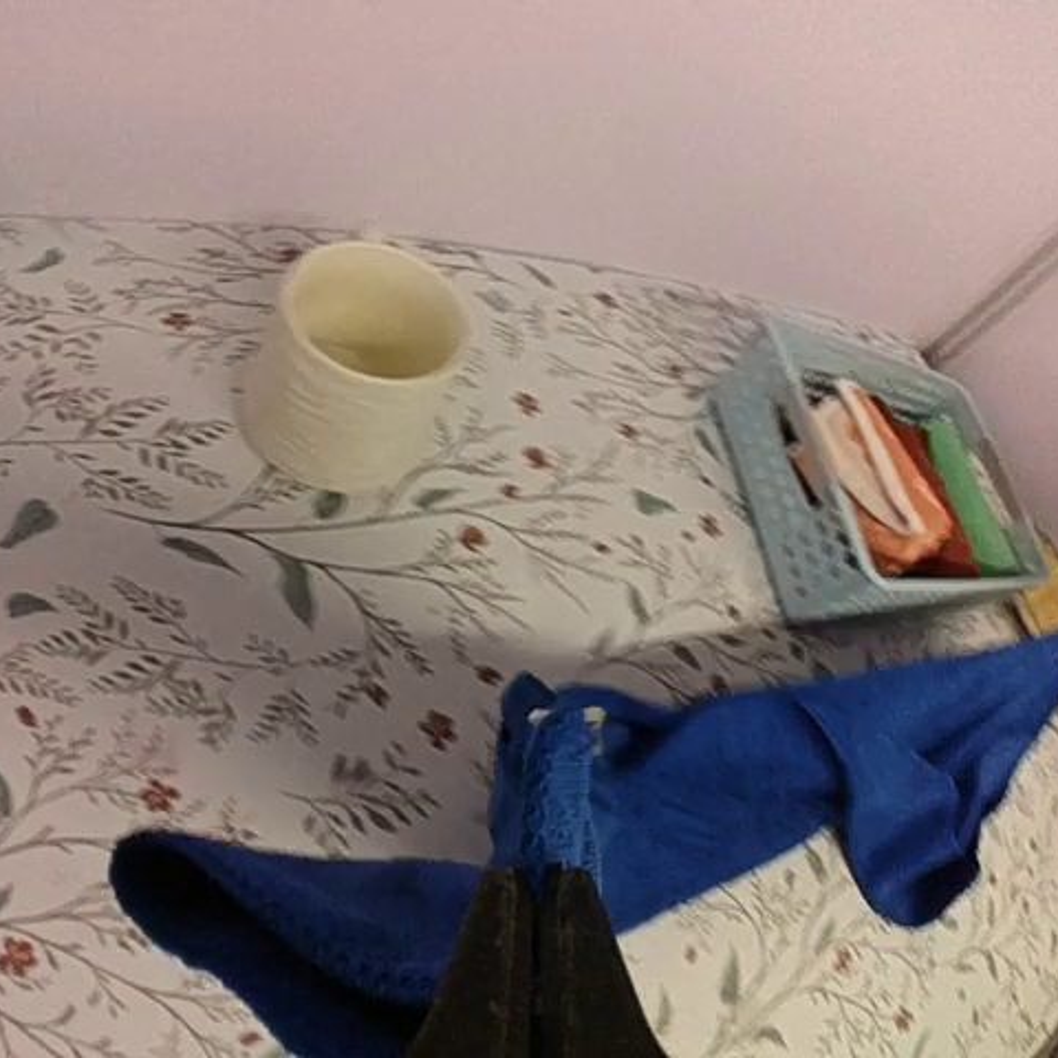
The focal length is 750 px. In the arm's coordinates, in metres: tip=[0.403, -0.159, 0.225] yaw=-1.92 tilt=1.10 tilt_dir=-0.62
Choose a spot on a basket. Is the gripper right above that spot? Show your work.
Basket: pixel (827, 578)
Spot straight below the gripper: (280, 922)
Error right in the image: about 0.284 m
Error up in the image: about 0.199 m
Image right, in the arm's axes = (cos(yaw), sin(yaw)) = (cos(-1.92), sin(-1.92)) = (-0.342, -0.940)
Image up, in the arm's axes = (-sin(yaw), cos(yaw)) = (0.940, -0.342)
Move = error right * image right + error up * image up = 0.284 * (-0.342, -0.940) + 0.199 * (0.940, -0.342) = (0.090, -0.335) m
Goal = tip + move = (0.403, -0.159) + (0.090, -0.335) = (0.493, -0.494) m
Distance to move = sqrt(0.090^2 + (-0.335)^2) = 0.347 m
Lined up (within 0.02 m)? 0.347 >= 0.02, so no
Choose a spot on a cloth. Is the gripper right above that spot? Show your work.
Cloth: pixel (900, 759)
Spot straight below the gripper: (280, 922)
Error right in the image: about 0.344 m
Error up in the image: about 0.093 m
Image right, in the arm's axes = (cos(yaw), sin(yaw)) = (cos(-1.92), sin(-1.92)) = (-0.342, -0.940)
Image up, in the arm's axes = (-sin(yaw), cos(yaw)) = (0.940, -0.342)
Move = error right * image right + error up * image up = 0.344 * (-0.342, -0.940) + 0.093 * (0.940, -0.342) = (-0.030, -0.355) m
Goal = tip + move = (0.403, -0.159) + (-0.030, -0.355) = (0.373, -0.514) m
Distance to move = sqrt((-0.030)^2 + (-0.355)^2) = 0.356 m
Lined up (within 0.02 m)? 0.356 >= 0.02, so no
